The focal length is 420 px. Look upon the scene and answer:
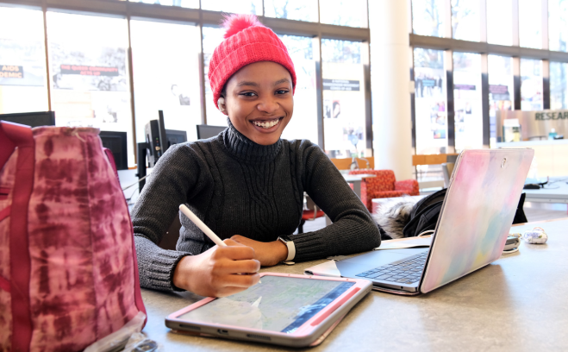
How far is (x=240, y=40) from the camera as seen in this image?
118cm

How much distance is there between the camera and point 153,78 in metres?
6.62

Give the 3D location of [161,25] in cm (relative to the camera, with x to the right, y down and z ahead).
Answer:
(-193, -237, 667)

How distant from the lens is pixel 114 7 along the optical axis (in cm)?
613

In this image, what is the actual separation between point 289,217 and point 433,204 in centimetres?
51

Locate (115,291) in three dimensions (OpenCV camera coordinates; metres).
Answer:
(-0.19, 0.13, 0.48)

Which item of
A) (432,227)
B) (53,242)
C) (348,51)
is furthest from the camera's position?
(348,51)

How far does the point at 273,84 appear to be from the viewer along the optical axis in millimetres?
1173

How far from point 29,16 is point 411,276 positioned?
6596mm

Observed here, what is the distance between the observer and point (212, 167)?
121 cm

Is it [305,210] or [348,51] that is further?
[348,51]

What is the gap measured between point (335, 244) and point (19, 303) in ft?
2.45

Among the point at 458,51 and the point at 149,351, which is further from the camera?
the point at 458,51

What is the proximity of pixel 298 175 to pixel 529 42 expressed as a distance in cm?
1084

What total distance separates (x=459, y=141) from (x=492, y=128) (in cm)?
102

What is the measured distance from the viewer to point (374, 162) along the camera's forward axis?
7.66 metres

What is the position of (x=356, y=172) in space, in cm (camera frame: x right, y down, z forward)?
(94, -4, 550)

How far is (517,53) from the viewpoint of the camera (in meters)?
9.73

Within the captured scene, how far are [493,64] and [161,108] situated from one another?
24.7 feet

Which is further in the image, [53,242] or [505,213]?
[505,213]

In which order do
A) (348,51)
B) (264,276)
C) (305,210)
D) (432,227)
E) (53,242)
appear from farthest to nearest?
(348,51)
(305,210)
(432,227)
(264,276)
(53,242)

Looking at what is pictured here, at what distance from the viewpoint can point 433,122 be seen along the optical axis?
8.97 m

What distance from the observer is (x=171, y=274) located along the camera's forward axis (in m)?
0.74
